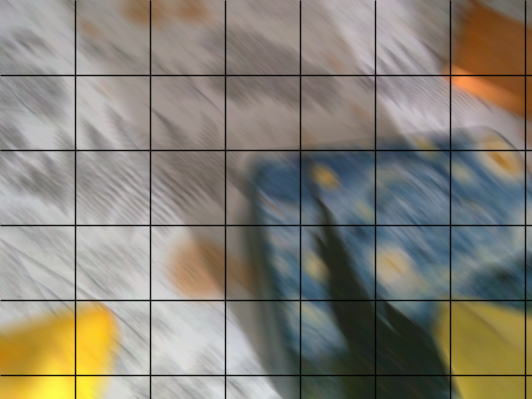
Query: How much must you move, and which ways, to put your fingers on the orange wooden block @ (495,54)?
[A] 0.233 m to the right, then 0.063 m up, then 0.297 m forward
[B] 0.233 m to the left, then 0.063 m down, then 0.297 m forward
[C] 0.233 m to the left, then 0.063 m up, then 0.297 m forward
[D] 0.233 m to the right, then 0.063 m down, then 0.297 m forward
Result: A
